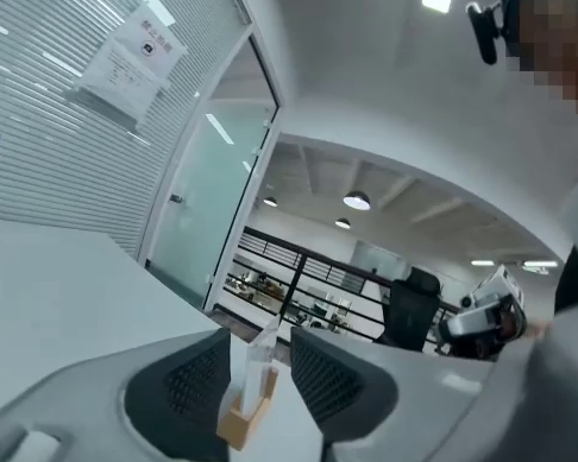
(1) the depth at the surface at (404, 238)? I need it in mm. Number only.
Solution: 5511
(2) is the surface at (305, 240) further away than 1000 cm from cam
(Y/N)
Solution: N
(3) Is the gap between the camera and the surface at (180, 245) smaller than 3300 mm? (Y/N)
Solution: Y
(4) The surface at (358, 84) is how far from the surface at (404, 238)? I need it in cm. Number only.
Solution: 507.5
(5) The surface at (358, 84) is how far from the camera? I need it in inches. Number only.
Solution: 74.0
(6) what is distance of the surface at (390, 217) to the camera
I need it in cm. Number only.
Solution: 566.9
